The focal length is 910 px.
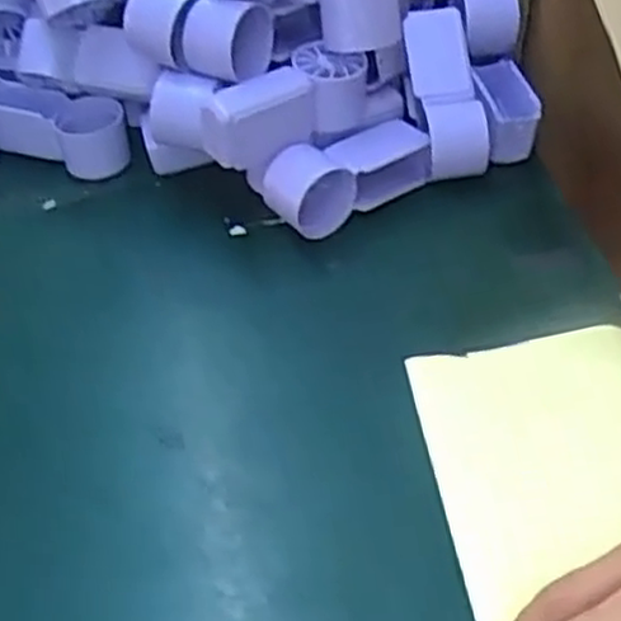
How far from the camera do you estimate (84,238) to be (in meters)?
0.478

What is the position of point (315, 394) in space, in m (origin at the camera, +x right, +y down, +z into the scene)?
(0.002, 0.037, 0.399)

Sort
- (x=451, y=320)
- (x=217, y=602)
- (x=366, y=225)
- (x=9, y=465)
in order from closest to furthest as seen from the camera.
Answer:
(x=217, y=602), (x=9, y=465), (x=451, y=320), (x=366, y=225)

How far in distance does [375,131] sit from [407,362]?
14.0 cm

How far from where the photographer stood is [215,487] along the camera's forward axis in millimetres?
367

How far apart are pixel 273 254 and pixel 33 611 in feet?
0.704

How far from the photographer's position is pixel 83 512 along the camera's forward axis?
35.7cm

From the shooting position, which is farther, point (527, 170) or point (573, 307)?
point (527, 170)

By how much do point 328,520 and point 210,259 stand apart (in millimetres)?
166

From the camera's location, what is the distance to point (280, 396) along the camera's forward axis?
0.397 meters

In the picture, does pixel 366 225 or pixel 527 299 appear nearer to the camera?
pixel 527 299

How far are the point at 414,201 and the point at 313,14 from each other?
0.112 metres

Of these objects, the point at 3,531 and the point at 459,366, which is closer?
the point at 3,531

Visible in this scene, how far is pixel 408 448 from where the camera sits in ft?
1.235

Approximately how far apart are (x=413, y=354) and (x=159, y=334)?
0.389 ft

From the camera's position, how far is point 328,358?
41.2cm

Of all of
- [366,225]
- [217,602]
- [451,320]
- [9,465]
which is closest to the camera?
[217,602]

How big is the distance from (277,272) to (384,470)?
0.428 feet

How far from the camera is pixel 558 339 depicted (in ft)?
1.353

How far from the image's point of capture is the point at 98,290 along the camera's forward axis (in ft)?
1.468

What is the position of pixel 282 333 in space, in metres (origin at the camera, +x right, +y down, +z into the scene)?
(-0.013, 0.011, 0.425)

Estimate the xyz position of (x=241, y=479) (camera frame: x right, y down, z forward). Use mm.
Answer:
(-28, 70, 370)

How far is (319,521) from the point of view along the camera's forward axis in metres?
0.354
